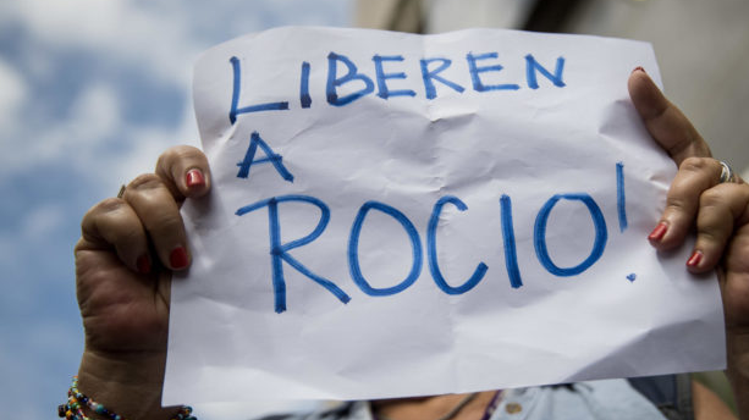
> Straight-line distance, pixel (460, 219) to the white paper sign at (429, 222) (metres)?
around 0.017 m
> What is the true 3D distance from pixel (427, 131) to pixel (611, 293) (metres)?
around 0.136 m
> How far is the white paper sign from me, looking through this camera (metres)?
around 0.380 m
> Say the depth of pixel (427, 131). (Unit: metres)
around 0.395 m
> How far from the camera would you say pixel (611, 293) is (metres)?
around 0.365 m
